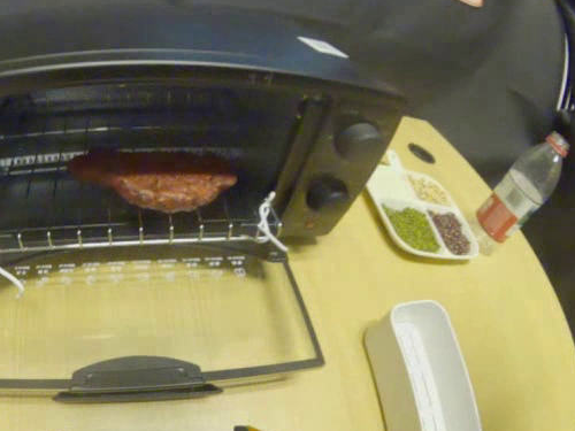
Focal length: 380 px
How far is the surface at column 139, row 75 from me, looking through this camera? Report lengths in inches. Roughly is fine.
7
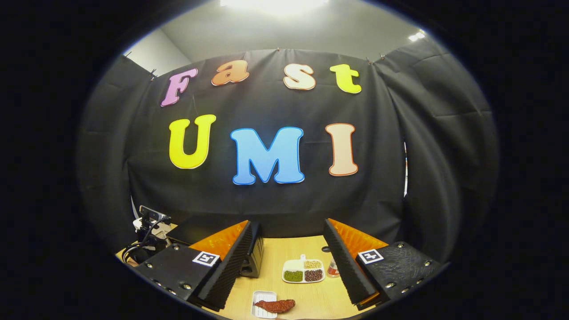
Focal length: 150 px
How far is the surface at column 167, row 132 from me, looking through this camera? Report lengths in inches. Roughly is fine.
24
